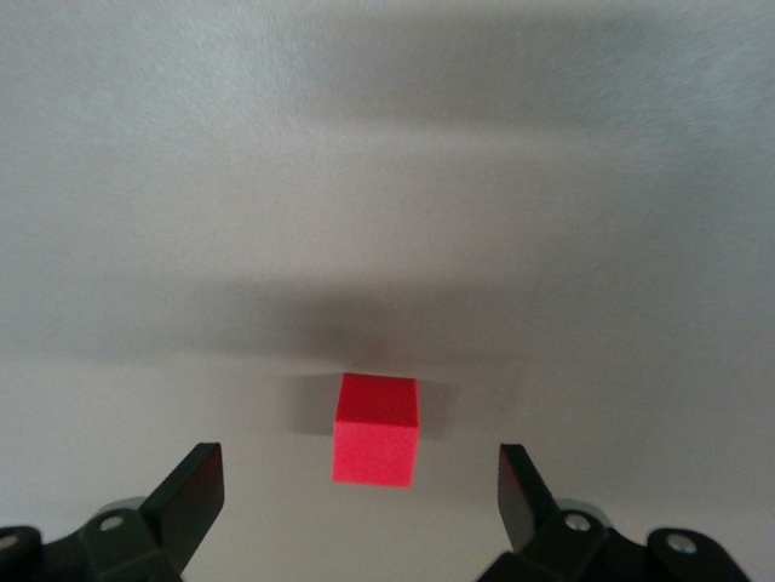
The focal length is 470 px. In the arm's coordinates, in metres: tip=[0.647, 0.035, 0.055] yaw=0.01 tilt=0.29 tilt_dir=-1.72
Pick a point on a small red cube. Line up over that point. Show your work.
Small red cube: pixel (378, 411)
Going straight down, the gripper lands at: (369, 419)
Offset right in the picture: about 0.003 m
Offset up in the picture: about 0.000 m
Picture right, in the arm's axes = (cos(yaw), sin(yaw)) = (cos(0.01), sin(0.01)) = (1.000, 0.010)
Picture up, in the arm's axes = (-sin(yaw), cos(yaw)) = (-0.010, 1.000)
Move = offset right * picture right + offset up * picture up = 0.003 * (1.000, 0.010) + 0.000 * (-0.010, 1.000) = (0.003, 0.000) m
Target = tip + move = (0.647, 0.035) + (0.003, 0.000) = (0.650, 0.035) m
Length of the move = sqrt(0.003^2 + 0.000^2) = 0.003 m
Lined up to begin with (within 0.02 m)? 0.003 < 0.02, so yes
